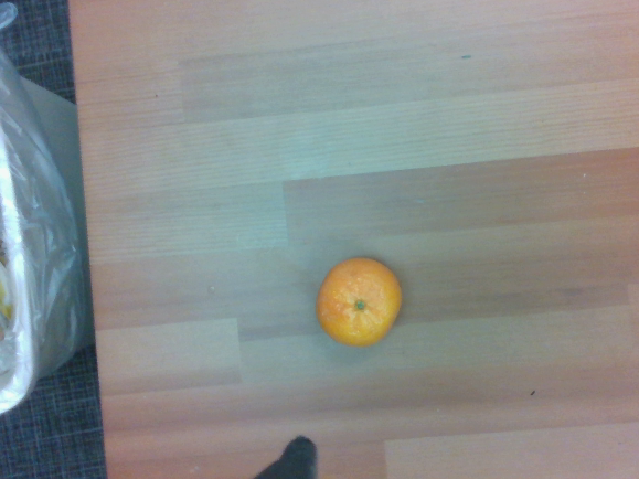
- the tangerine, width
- 4.7 cm.
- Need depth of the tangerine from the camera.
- 38.6 cm.
